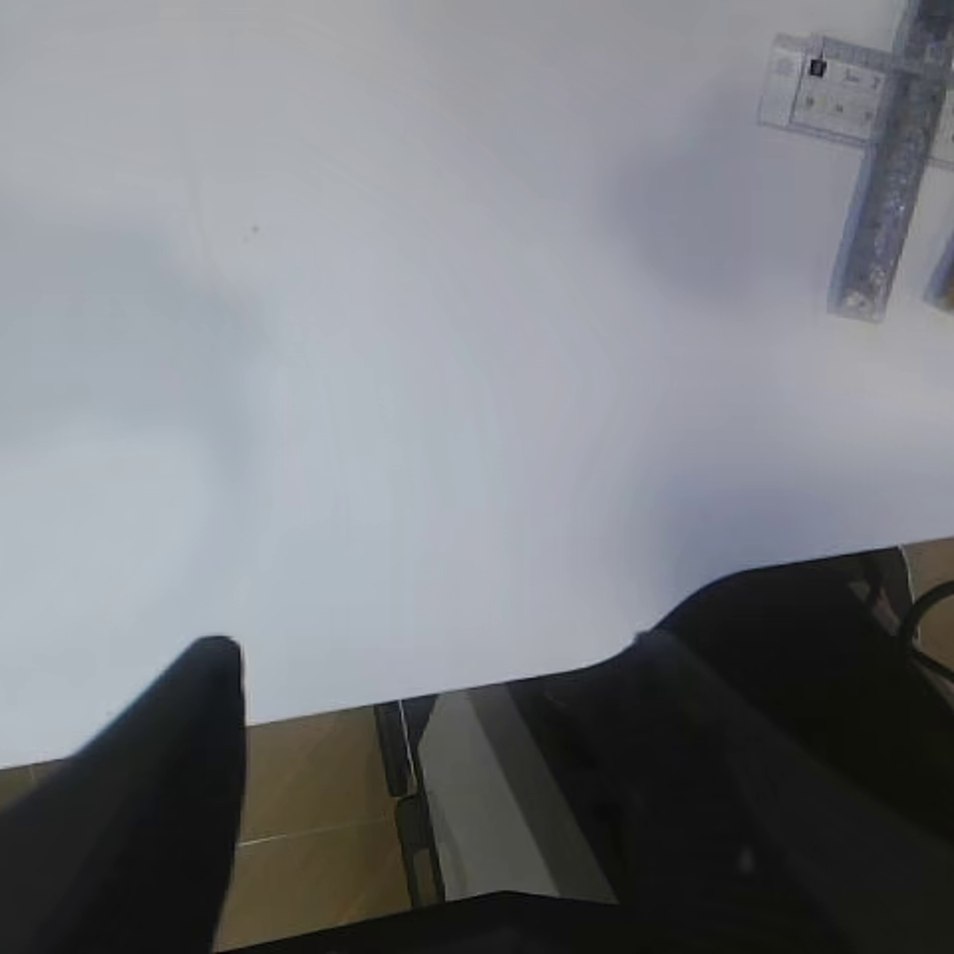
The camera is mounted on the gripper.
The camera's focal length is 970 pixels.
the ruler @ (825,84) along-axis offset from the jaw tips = 24.7 centimeters
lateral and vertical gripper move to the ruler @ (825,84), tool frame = 13.2 centimeters right, 6.7 centimeters up
